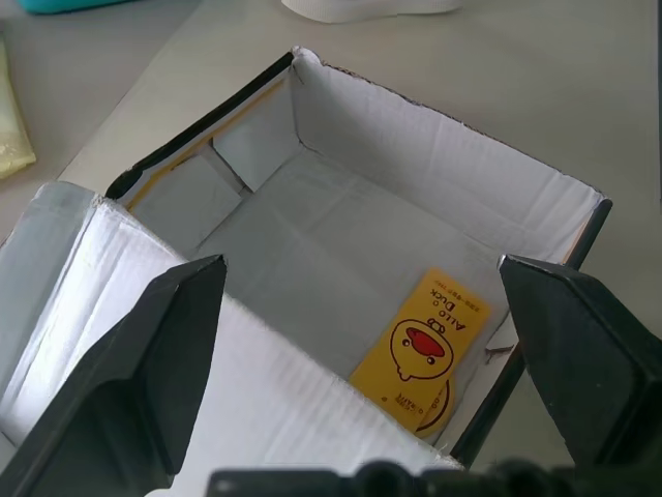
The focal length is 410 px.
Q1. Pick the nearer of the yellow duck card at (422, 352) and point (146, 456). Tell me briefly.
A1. Point (146, 456) sits closer.

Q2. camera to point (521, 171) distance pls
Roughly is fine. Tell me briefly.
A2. Approximately 18 cm.

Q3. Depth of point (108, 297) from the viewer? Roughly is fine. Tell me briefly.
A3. 15 cm, roughly.

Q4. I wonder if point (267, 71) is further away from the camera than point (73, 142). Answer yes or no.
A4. no

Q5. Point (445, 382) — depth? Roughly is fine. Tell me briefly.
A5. I'd say 19 cm.

